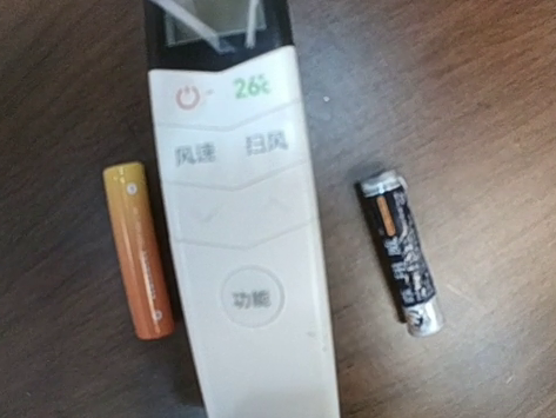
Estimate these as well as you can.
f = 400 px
Q1. Where in the image do you see the black pale-tipped battery, and how far from the camera (in cm)?
A1. 400,252, 9 cm

Q2. How far into the scene is the spot at pixel 550,349, counting from the camera? Round it.
A2. around 10 cm

Q3. At what distance from the camera does the spot at pixel 415,375 appear? Round it.
A3. around 10 cm

Q4. Does this frame include the orange cylindrical battery? True or false?
A4. true

